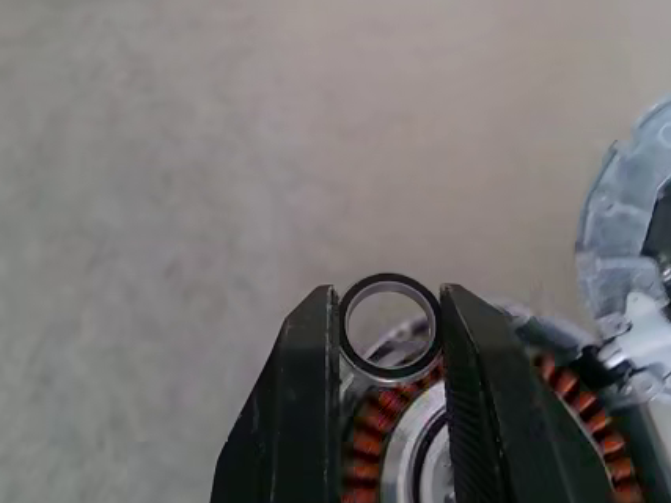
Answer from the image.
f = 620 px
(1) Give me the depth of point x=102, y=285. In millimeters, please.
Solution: 164 mm
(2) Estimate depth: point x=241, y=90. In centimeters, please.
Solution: 20.2 cm
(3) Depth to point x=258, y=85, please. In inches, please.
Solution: 8.1 in
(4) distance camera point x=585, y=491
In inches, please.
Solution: 2.6 in
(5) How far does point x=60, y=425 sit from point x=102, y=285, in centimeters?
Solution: 3.6 cm
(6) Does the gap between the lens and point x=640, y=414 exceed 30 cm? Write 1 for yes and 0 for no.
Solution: 0
